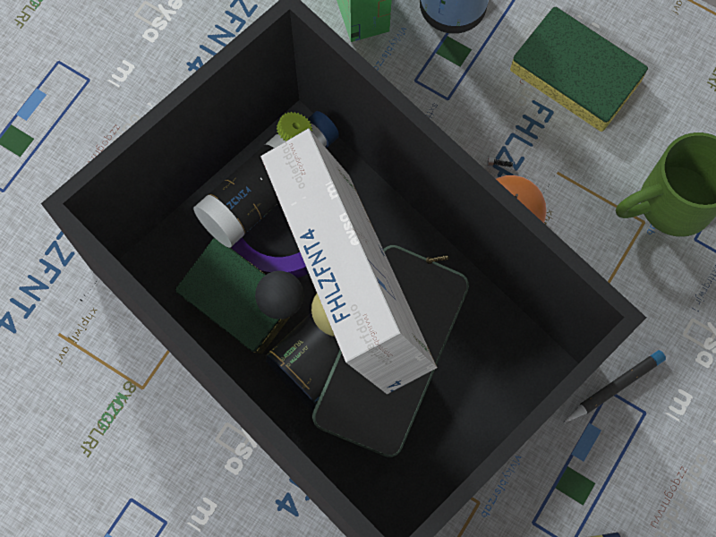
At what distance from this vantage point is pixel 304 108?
1.064 m

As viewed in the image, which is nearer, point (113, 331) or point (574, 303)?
point (574, 303)

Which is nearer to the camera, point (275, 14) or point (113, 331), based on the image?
point (275, 14)

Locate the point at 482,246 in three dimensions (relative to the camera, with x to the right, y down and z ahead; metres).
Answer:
(0.106, -0.019, 0.964)

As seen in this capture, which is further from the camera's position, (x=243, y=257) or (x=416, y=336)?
(x=243, y=257)

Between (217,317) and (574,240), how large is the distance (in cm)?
33.0

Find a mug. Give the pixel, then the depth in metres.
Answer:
(686, 181), 1.043 metres

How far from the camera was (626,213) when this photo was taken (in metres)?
1.002

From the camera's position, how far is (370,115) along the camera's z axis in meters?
0.944

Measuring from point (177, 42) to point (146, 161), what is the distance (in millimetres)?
217

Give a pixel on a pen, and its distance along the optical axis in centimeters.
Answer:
(617, 385), 98.0 centimeters

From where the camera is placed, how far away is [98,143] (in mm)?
1056

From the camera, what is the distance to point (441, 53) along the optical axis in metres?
1.085

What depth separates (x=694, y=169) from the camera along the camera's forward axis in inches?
41.05

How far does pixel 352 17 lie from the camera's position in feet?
3.421

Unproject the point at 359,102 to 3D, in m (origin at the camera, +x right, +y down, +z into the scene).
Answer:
(0.001, -0.138, 0.941)

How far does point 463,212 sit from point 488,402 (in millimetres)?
170

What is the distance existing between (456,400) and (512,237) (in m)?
0.169

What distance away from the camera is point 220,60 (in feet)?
2.931
